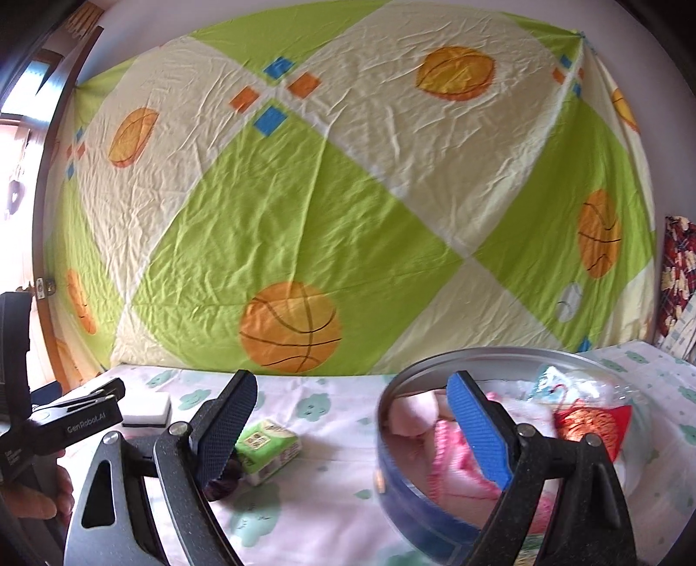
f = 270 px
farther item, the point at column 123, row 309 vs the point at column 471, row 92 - The point at column 123, row 309
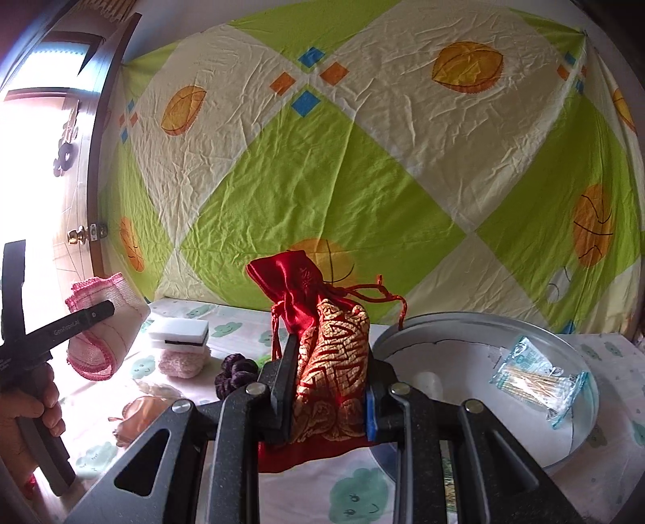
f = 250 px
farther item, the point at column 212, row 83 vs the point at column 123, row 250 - The point at column 123, row 250
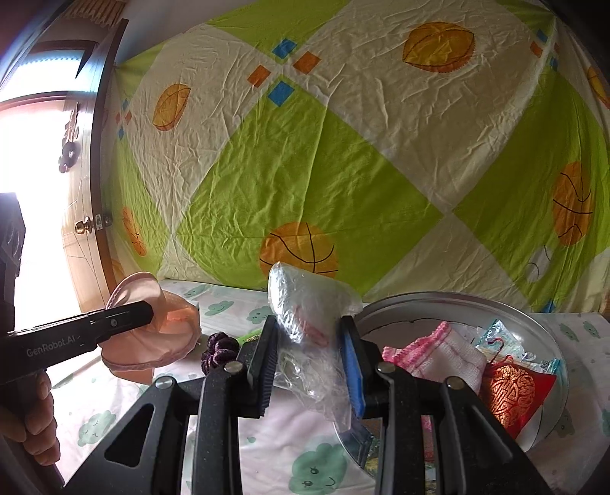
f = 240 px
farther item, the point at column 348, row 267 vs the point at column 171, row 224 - The point at column 171, row 224
